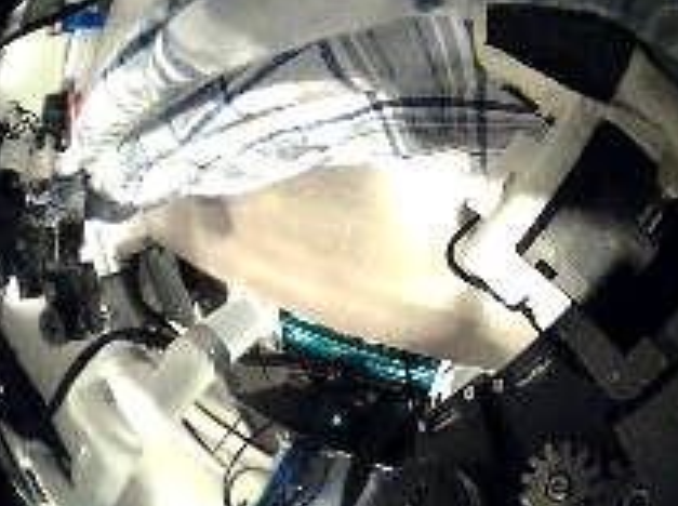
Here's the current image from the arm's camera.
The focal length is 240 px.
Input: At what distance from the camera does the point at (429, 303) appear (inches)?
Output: 9.6
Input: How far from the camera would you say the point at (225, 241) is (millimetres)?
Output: 353
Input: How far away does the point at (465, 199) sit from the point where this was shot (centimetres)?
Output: 18.9
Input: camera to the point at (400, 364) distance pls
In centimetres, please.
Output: 41.9
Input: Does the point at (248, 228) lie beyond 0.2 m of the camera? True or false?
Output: True.
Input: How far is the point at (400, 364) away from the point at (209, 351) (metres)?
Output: 0.335
